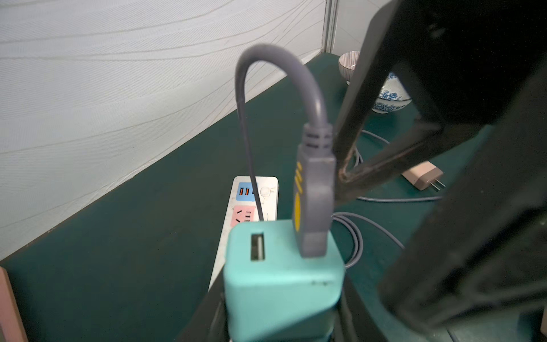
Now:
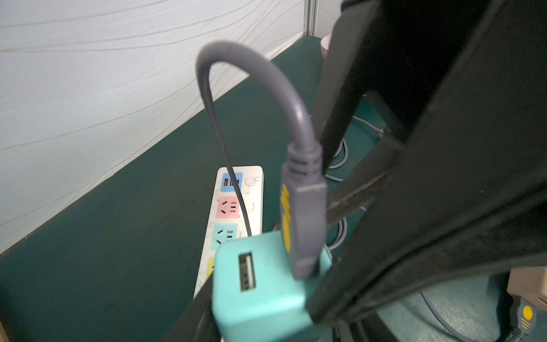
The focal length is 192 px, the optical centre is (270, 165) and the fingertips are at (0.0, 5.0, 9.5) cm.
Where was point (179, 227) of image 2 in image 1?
[193, 233]
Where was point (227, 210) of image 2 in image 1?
[242, 219]
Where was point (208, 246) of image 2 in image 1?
[222, 254]
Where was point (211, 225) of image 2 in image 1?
[225, 232]
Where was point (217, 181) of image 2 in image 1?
[233, 189]
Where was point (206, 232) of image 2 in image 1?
[219, 240]
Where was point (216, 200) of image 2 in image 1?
[231, 208]
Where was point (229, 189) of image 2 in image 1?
[244, 199]
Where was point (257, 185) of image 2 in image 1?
[272, 196]
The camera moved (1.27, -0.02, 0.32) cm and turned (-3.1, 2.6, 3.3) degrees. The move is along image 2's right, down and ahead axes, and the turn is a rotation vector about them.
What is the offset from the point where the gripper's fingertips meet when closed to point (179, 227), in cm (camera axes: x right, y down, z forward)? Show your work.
Same point in image 1: (193, 233)
Lens distortion: small
Corrected for the turn = (193, 233) rotated by (3.1, -2.6, -3.3) degrees = (188, 227)
Shift in x = 188 − 179 = 9 px, too small to triangulate
Depth ≈ 31.3 cm
Right of the camera ≈ -14.8 cm
Down from the camera ≈ 9.6 cm
Offset = (right, down, depth) − fingertips = (-14.8, 9.6, 31.3) − (0.0, 5.0, 9.5) = (-14.8, 4.6, 21.8) cm
Is that point where the fingertips would close? no
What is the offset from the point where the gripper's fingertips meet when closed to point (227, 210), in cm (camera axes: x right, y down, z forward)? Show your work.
Same point in image 1: (242, 219)
Lens distortion: small
Corrected for the turn = (242, 219) rotated by (3.1, -2.6, -3.3) degrees = (236, 210)
Shift in x = 236 − 227 = 9 px, too small to triangulate
Depth ≈ 29.3 cm
Right of the camera ≈ -6.6 cm
Down from the camera ≈ 6.4 cm
Offset = (right, down, depth) − fingertips = (-6.6, 6.4, 29.3) − (0.0, 5.0, 9.5) = (-6.6, 1.4, 19.8) cm
Is that point where the fingertips would close? no
